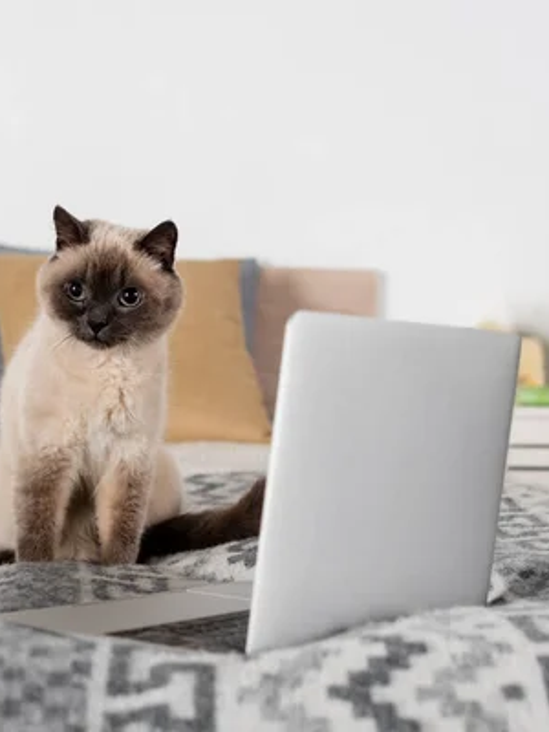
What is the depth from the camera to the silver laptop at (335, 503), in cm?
78.1
